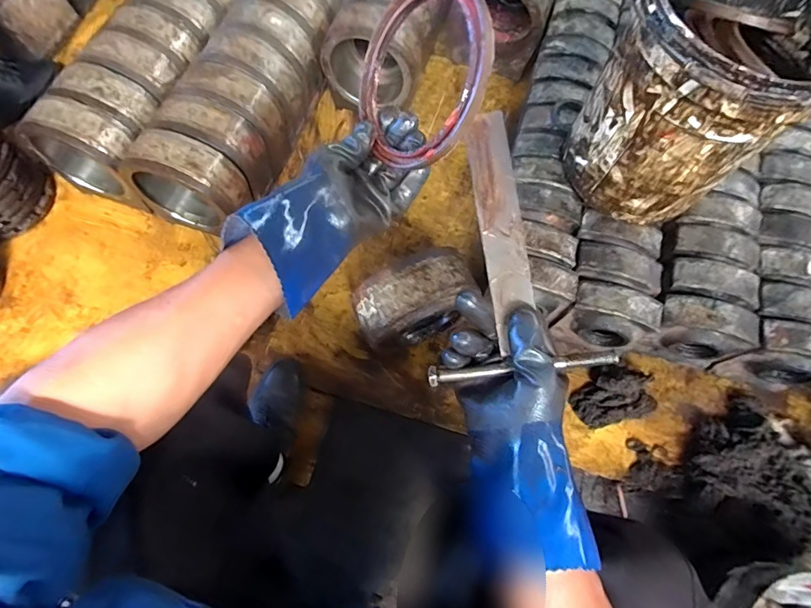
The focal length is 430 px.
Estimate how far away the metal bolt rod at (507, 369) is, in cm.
36.1
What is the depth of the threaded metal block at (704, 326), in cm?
88.1
